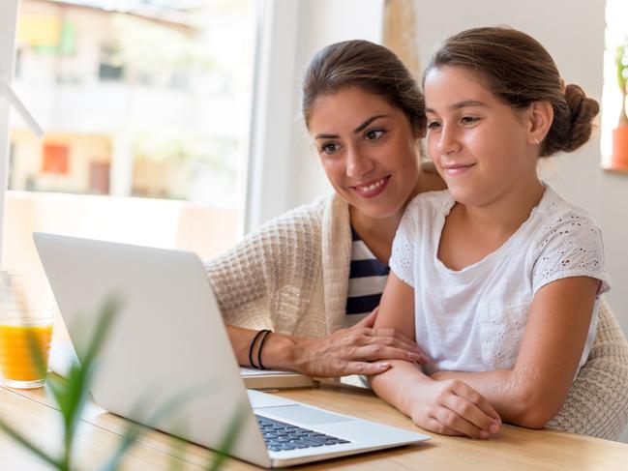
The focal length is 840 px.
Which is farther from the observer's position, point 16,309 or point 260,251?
point 260,251

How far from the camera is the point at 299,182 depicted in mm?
2225

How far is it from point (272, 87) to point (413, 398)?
4.23 feet

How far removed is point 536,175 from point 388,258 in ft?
1.27

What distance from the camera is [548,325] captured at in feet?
3.64

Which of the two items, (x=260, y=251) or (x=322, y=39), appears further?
(x=322, y=39)

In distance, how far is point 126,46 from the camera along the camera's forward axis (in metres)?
2.00

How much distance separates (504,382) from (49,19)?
50.3 inches

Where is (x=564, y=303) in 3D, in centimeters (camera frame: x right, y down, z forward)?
(34, 9, 112)

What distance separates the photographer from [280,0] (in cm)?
218

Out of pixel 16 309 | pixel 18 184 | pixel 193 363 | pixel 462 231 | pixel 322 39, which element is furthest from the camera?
pixel 322 39

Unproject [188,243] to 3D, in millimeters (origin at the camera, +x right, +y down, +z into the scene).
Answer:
(-321, 20, 2146)

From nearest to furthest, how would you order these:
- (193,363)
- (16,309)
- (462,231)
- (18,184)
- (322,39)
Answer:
(193,363), (16,309), (462,231), (18,184), (322,39)

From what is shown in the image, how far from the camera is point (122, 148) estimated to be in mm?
2008

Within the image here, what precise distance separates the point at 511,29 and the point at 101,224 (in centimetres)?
109

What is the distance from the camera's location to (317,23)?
219 centimetres

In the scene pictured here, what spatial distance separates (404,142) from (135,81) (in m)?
0.79

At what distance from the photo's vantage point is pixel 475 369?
1.32 m

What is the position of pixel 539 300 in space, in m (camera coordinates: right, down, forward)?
(0.31, 0.09, 1.15)

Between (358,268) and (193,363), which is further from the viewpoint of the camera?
(358,268)

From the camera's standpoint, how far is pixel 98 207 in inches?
77.8

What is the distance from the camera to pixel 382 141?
59.4 inches

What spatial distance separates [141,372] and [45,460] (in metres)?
0.66
